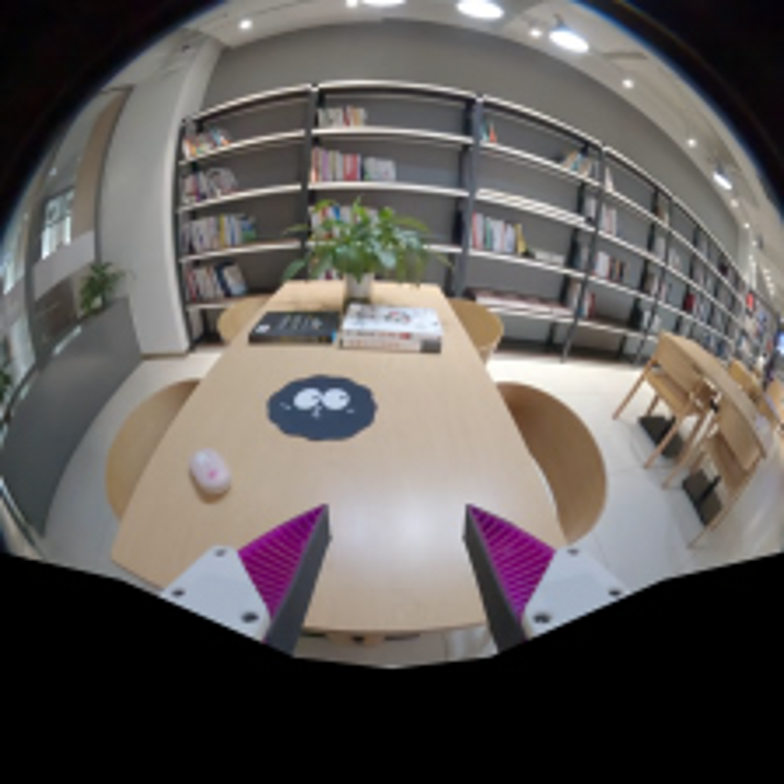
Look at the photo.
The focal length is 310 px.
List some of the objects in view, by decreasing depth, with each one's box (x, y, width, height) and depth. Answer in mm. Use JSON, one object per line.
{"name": "white book", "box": [220, 262, 28, 32], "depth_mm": 2102}
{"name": "wooden chair", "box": [448, 298, 56, 66], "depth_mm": 1171}
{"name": "wooden chair", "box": [217, 294, 53, 49], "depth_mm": 1103}
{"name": "white book", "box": [340, 304, 101, 36], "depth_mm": 831}
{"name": "black book", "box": [248, 312, 92, 31], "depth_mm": 819}
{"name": "wooden chair", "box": [497, 382, 109, 160], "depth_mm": 654}
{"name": "dark blue mouse pad", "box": [270, 374, 108, 67], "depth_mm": 589}
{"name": "wooden table", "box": [112, 280, 452, 357], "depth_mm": 440}
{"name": "white computer mouse", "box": [189, 448, 42, 46], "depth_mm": 397}

